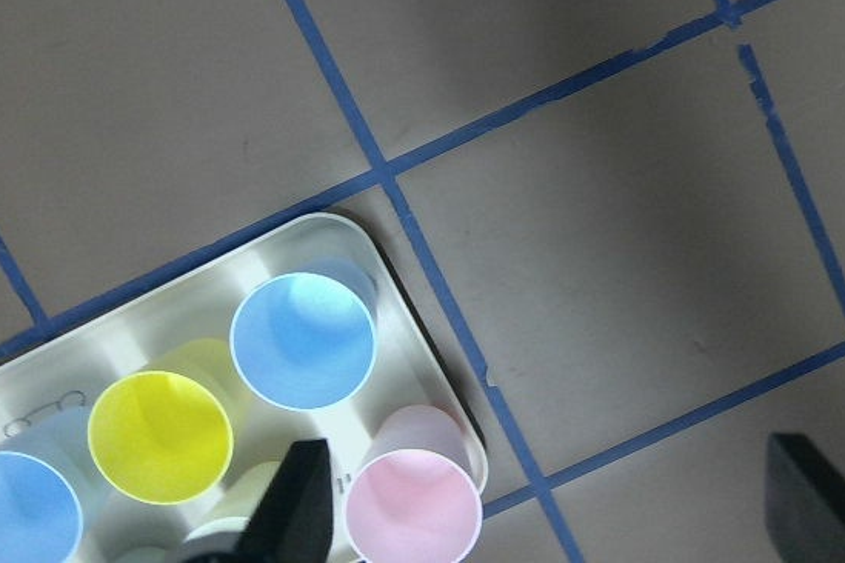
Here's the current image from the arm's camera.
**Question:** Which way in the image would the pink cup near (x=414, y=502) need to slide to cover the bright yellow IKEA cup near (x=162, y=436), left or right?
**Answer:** Left.

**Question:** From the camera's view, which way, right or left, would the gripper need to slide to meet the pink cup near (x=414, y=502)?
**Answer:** Left.

